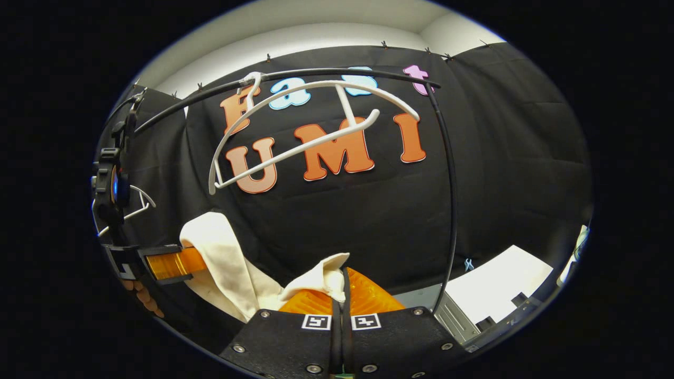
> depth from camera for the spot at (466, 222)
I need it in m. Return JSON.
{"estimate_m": 0.841}
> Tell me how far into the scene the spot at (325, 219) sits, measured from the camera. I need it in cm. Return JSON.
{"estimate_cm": 89.4}
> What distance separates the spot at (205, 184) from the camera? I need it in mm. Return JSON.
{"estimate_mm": 863}
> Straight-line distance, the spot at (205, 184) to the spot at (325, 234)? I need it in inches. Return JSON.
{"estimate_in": 34.2}
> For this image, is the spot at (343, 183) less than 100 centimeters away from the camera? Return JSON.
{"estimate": true}
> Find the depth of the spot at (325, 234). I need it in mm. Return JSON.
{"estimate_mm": 909}
